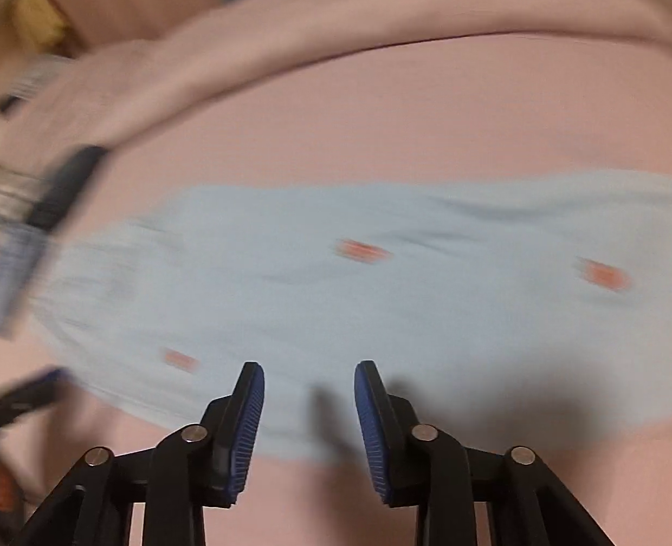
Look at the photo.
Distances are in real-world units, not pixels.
A straight line from pixel (388, 498) to pixel (534, 243) would be 147 mm long.
The range from the camera to pixel (64, 180) is 487 mm.
The camera sees pixel (534, 243) at a depth of 155 mm.
Along the camera's viewing axis, pixel (524, 395) is 122 mm out.
The distance between the lens and pixel (388, 498) is 64 mm.
Out of pixel (217, 63) and pixel (333, 362), closest to the camera is pixel (333, 362).
distance from pixel (64, 180) to pixel (454, 411) is roughly 744 mm
The z-distance from the camera to pixel (454, 411) is 130 mm.
